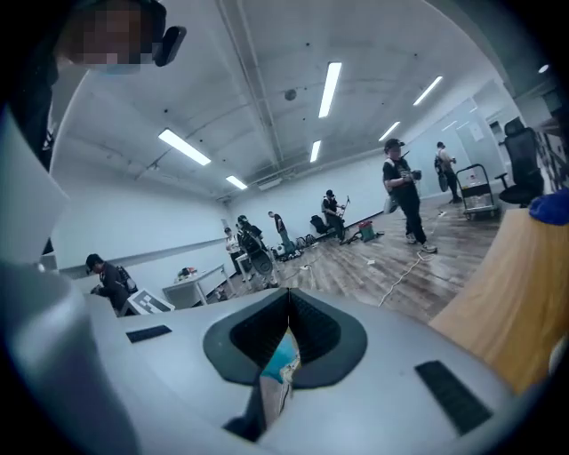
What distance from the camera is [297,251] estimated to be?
447.3 centimetres

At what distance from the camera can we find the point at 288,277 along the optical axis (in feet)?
8.943

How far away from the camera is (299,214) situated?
18.531 feet

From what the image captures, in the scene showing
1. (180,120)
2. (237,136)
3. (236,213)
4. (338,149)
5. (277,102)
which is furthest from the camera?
(236,213)

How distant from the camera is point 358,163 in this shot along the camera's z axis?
5.463m

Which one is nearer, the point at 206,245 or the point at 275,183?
the point at 206,245

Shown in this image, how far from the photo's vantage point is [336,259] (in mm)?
2700

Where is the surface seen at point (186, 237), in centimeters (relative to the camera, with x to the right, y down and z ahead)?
(-273.4, 40.8, 312.7)

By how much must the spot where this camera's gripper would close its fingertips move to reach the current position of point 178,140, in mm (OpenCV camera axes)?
(-1757, -1380, 1508)

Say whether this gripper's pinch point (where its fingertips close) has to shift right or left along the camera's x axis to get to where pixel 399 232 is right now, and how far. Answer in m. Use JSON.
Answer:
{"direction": "right", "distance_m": 2.488}

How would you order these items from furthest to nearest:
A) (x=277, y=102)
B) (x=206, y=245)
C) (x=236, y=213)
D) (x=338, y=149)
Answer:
1. (x=236, y=213)
2. (x=338, y=149)
3. (x=206, y=245)
4. (x=277, y=102)

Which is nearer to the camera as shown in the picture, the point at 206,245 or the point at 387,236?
the point at 387,236

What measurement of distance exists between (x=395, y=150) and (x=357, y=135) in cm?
457.5

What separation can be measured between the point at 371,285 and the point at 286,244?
346.0 cm

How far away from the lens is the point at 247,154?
374.3 cm

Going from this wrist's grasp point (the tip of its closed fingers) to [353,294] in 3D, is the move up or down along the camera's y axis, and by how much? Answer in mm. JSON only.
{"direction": "down", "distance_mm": 781}

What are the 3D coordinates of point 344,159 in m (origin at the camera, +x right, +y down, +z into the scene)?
(2.410, -2.666, 5.112)

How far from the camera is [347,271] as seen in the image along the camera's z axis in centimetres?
198.6

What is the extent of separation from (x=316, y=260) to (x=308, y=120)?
3.924 meters

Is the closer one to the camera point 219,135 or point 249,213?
point 219,135

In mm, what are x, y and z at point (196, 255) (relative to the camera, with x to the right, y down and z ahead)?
(-2536, 923, 3304)

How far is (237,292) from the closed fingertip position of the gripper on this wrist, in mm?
3362

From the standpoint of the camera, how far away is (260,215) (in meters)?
5.795

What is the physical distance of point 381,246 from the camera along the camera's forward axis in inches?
88.65

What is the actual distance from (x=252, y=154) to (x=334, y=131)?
3073mm

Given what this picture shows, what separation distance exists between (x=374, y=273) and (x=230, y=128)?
12.825 feet

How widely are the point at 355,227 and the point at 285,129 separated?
4325 millimetres
